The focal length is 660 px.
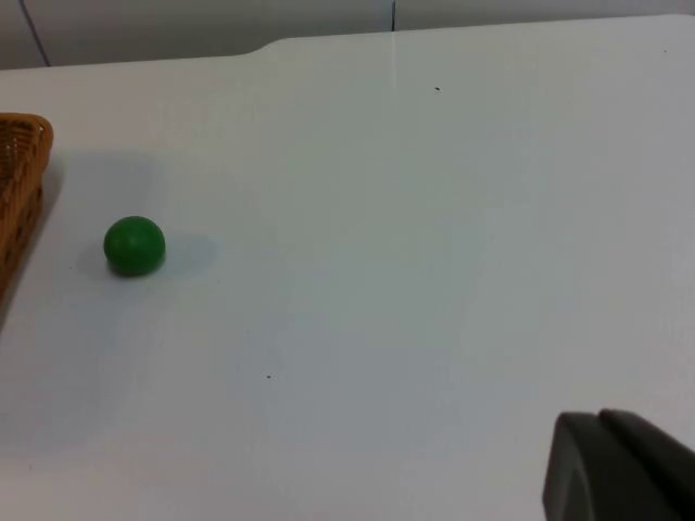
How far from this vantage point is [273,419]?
43.1 cm

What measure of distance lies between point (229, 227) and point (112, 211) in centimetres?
10.3

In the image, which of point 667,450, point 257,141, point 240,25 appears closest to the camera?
point 667,450

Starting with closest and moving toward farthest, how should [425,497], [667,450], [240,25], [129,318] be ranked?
[667,450], [425,497], [129,318], [240,25]

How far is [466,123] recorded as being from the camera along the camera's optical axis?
25.02 inches

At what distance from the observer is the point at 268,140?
0.625 metres

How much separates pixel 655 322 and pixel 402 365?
18.5 centimetres

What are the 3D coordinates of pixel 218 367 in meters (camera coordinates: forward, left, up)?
(0.458, 0.088, -0.061)

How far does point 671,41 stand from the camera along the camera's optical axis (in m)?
0.724

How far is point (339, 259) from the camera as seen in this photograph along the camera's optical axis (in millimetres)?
522

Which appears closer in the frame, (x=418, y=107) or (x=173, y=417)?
(x=173, y=417)

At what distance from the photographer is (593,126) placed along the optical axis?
0.628 meters

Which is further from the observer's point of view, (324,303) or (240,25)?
(240,25)

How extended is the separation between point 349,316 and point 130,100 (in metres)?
0.353

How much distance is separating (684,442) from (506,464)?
11.3 cm

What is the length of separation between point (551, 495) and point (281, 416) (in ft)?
1.070

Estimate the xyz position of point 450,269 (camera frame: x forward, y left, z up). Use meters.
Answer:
(0.513, -0.081, 0.008)

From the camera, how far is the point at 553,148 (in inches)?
23.96

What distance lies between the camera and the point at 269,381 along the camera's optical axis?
450mm

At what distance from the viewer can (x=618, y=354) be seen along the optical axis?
0.459m

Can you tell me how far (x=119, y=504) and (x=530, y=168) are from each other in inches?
16.70

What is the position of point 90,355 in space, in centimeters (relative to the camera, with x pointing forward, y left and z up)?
(46.7, 17.9, -5.3)

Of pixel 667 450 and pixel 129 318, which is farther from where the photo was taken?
pixel 129 318
